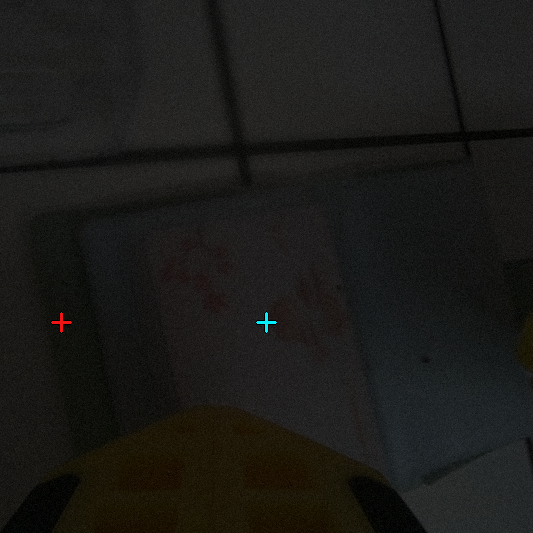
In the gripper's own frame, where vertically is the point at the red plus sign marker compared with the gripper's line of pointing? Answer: up 0.5 inches
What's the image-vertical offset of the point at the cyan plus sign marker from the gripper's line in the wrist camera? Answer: up 0.2 inches
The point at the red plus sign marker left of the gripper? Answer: yep
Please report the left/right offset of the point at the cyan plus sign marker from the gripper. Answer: right 0.6 inches
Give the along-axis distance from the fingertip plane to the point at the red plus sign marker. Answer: 0.9 inches
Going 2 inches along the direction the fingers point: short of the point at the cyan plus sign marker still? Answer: nope
